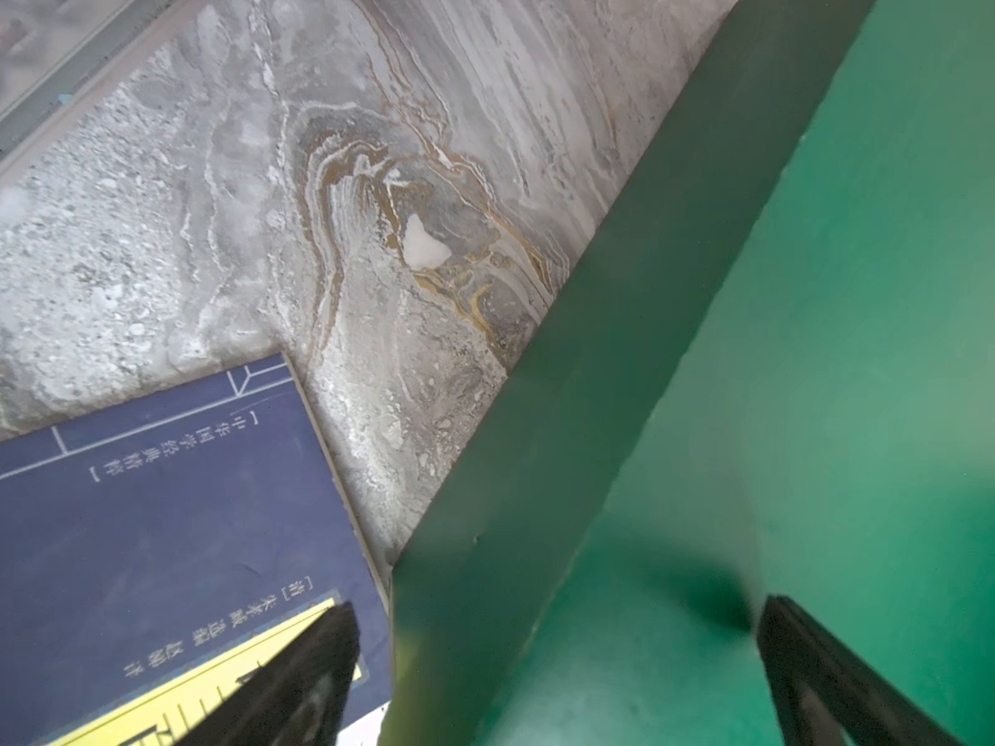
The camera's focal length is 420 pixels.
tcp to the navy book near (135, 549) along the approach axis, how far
3.8 cm or so.
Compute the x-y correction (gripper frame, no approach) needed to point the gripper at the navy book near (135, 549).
Shift 14.1 cm to the left and 2.1 cm down.
